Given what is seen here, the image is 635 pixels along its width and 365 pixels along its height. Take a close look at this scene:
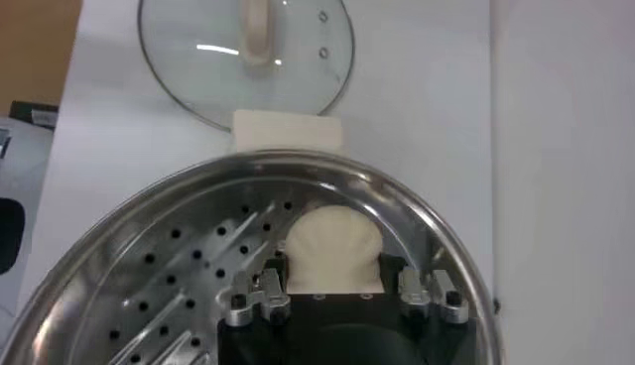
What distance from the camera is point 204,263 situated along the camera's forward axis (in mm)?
247

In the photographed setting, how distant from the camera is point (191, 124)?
0.405 meters

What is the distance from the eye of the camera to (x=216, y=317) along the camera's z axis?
9.54 inches

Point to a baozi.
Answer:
(330, 248)

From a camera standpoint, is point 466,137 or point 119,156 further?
point 466,137

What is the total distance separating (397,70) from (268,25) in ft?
0.682

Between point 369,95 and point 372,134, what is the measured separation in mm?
58

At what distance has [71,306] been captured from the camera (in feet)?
0.645

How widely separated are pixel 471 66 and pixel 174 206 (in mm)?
508

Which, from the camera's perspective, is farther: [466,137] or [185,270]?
[466,137]

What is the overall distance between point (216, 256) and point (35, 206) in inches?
30.60

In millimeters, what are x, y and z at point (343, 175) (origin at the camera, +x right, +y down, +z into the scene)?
(16, -9, 222)

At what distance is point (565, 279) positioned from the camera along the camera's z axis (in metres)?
0.397

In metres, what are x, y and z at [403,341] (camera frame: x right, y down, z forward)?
(0.033, 0.061, 0.130)

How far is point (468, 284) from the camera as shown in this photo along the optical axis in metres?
0.255

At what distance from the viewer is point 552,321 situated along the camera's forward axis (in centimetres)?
40.7

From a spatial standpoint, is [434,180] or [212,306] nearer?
[212,306]

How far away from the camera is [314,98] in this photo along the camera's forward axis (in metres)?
0.450
